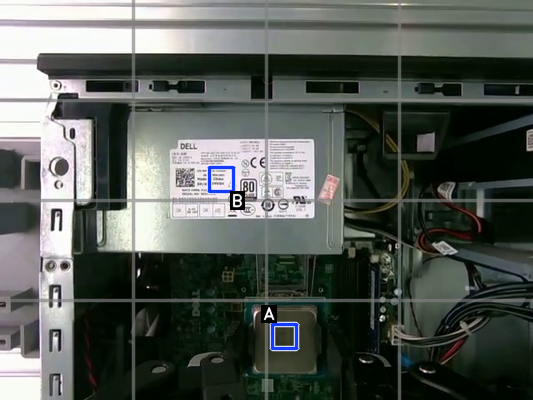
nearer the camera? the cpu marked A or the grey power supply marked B the cpu
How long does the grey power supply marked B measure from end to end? around 11.6 cm
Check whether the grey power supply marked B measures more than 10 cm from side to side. nope
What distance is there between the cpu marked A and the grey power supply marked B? around 8.5 cm
